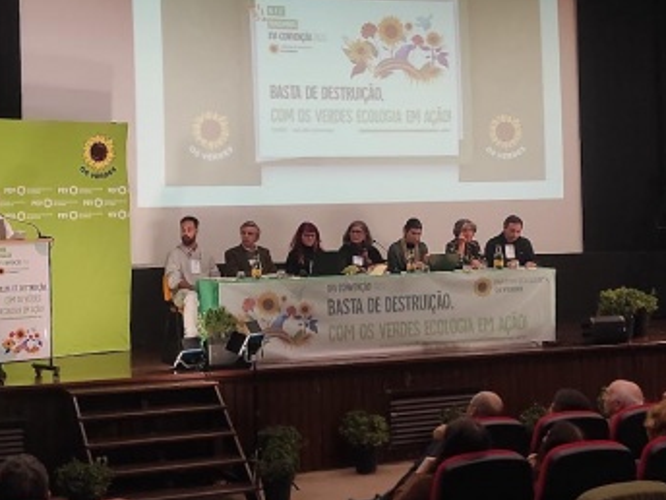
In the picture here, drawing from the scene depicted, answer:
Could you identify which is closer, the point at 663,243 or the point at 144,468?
the point at 144,468

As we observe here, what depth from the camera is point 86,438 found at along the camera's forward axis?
24.1 ft

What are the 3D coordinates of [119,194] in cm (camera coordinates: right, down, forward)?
(-168, -43, 961)

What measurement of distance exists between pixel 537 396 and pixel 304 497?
7.24 ft

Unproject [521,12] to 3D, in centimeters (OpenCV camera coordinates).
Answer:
(180, -226, 1172)

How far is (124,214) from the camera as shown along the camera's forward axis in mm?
9649

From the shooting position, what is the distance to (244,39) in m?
10.4

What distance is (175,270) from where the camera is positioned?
30.9 ft

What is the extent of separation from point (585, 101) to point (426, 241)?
91.2 inches

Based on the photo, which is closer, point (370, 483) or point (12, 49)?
point (370, 483)

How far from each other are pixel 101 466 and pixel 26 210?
9.50 ft

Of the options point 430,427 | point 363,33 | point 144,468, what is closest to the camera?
point 144,468

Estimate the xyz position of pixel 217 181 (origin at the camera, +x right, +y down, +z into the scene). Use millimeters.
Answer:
(-970, -579, 10348)

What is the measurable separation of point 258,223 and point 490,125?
2.48m

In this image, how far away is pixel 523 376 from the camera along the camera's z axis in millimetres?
8889

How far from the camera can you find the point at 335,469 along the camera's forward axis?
27.1 feet

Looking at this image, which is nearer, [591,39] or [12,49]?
[12,49]

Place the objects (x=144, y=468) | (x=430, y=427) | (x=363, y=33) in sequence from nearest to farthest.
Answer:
(x=144, y=468), (x=430, y=427), (x=363, y=33)

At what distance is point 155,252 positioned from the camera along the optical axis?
10.2 m

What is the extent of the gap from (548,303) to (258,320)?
2.31 m

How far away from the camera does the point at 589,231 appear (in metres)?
12.1

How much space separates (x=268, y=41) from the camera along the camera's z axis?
10.5 metres

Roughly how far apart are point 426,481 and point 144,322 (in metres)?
5.73
